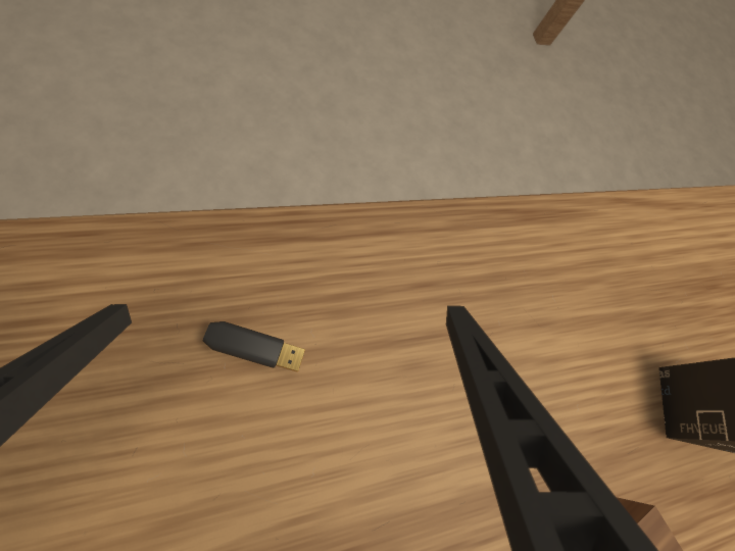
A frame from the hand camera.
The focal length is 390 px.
> Depth of the surface at <705, 176> from the viewer?
153.4 cm
> How far away from the viewer does the surface at <161, 287> sit?
20.7 cm
> How far off is the plug at pixel <252, 346> from whoever took this picture?
20.0 cm
> What's the camera's distance to the surface at <29, 154>?
93.4 cm
> Ranking the surface at <707, 182> and the surface at <26, 49> by distance from the camera, which comes out farther?
The surface at <707, 182>
> Tell me if the surface at <414, 181> is beyond 59 cm from the camera. (Y/N)
Y
